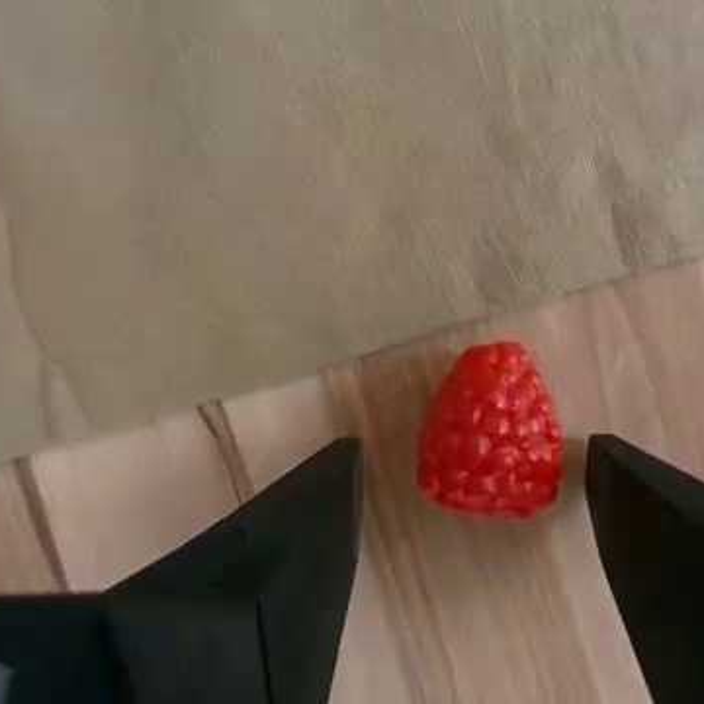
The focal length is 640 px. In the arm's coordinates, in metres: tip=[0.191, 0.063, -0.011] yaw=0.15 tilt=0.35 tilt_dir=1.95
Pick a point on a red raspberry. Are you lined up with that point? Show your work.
Red raspberry: at (493, 431)
Spot straight below the gripper: (481, 461)
Error right in the image ≈ 0.001 m
Error up in the image ≈ 0.007 m
Image right, in the arm's axes = (cos(yaw), sin(yaw)) = (cos(0.15), sin(0.15)) = (0.989, 0.149)
Image up, in the arm's axes = (-sin(yaw), cos(yaw)) = (-0.149, 0.989)
Move = error right × image right + error up × image up = 0.001 × (0.989, 0.149) + 0.007 × (-0.149, 0.989) = (0.000, 0.007) m
Target = tip + move = (0.191, 0.063) + (0.000, 0.007) = (0.191, 0.070) m
Distance to move = √(0.000² + 0.007²) = 0.007 m
Lined up (within 0.02 m)? 0.007 < 0.02, so yes
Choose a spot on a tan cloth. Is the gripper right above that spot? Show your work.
Tan cloth: at (372, 176)
Spot straight below the gripper: (481, 461)
Error right in the image ≈ -0.020 m
Error up in the image ≈ 0.050 m
Image right, in the arm's axes = (cos(yaw), sin(yaw)) = (cos(0.15), sin(0.15)) = (0.989, 0.149)
Image up, in the arm's axes = (-sin(yaw), cos(yaw)) = (-0.149, 0.989)
Move = error right × image right + error up × image up = -0.020 × (0.989, 0.149) + 0.050 × (-0.149, 0.989) = (-0.027, 0.046) m
Target = tip + move = (0.191, 0.063) + (-0.027, 0.046) = (0.164, 0.109) m
Distance to move = √((-0.027)² + 0.046²) = 0.053 m
Lined up (within 0.02 m)? 0.053 ≥ 0.02, so no
